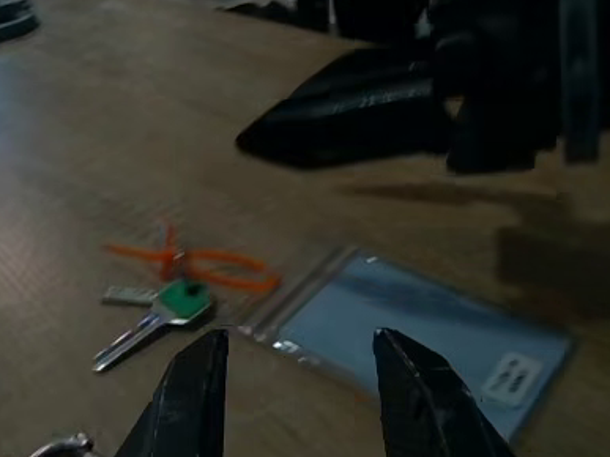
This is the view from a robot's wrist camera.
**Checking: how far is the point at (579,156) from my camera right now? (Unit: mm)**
203 millimetres

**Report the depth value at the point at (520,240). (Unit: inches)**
11.0 inches

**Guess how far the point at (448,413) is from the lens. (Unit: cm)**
8.1 centimetres

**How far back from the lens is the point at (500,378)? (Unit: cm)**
21.7 centimetres

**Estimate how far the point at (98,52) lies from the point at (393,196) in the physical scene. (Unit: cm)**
31.4 centimetres

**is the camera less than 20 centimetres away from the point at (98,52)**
No

